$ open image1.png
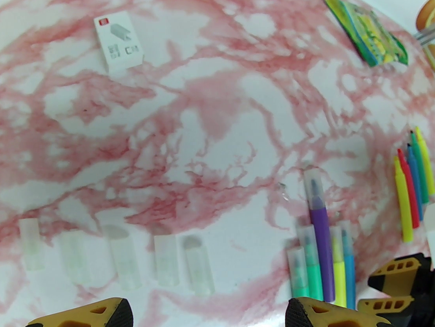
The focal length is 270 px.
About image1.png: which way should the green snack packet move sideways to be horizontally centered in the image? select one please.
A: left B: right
A: left
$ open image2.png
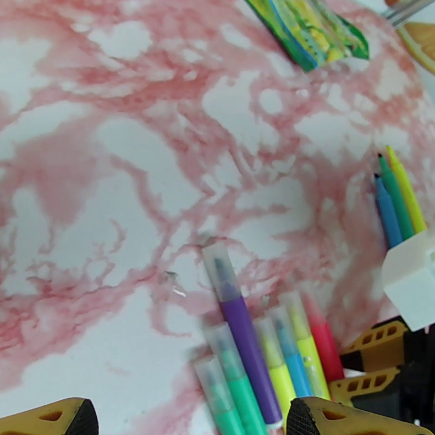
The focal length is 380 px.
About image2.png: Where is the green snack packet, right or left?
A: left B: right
B: right
